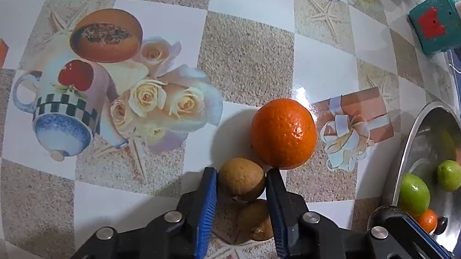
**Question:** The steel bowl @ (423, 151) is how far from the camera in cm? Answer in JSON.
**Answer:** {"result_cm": 20.0}

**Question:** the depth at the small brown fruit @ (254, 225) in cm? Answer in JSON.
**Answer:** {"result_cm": 11.2}

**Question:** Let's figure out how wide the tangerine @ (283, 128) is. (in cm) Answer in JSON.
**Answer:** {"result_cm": 3.7}

